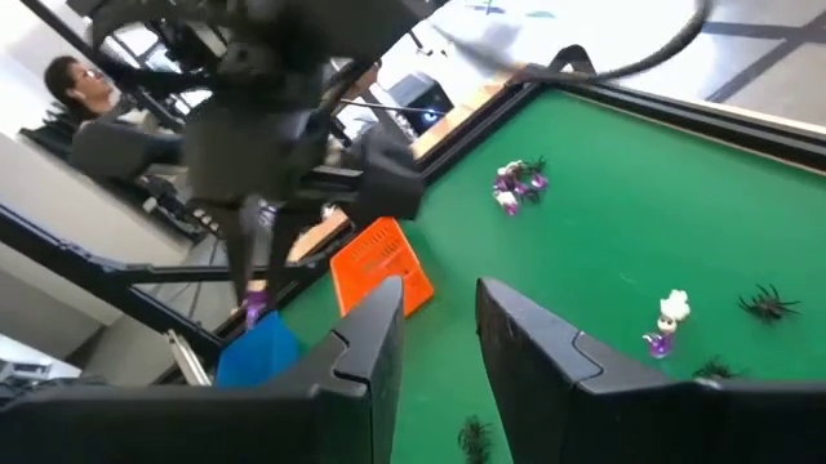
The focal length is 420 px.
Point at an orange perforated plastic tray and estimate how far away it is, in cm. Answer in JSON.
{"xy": [377, 257], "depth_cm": 61.4}
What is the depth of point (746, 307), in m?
0.299
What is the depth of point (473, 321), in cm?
44.9
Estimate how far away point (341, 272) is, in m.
0.587
